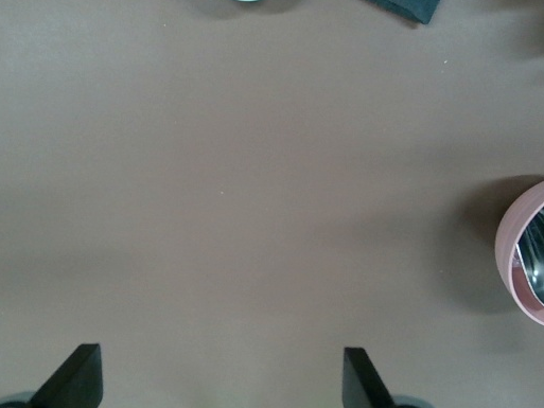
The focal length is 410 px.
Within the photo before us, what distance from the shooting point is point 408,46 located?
19.32 inches

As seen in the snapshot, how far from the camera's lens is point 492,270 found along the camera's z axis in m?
0.58

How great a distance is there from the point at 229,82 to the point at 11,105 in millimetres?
274

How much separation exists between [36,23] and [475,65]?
0.52 meters

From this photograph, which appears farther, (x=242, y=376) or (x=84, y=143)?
(x=242, y=376)

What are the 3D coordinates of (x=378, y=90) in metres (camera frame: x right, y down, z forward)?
(0.128, -0.138, 0.504)

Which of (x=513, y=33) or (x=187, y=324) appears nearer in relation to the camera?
(x=513, y=33)

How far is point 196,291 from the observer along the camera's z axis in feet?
1.90

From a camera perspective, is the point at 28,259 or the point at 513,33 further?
the point at 28,259

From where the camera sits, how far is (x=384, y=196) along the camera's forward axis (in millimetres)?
545

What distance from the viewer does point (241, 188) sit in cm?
53.5

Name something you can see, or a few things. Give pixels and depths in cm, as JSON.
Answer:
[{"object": "pink bowl", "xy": [510, 250], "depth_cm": 47.7}]

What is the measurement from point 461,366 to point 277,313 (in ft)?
0.97

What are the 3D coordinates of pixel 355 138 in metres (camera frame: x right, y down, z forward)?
(0.105, -0.082, 0.521)

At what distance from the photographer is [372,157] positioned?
52.9 centimetres

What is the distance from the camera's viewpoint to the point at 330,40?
0.49 meters

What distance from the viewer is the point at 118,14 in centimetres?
46.8

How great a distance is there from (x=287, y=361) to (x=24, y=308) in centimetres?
39.6
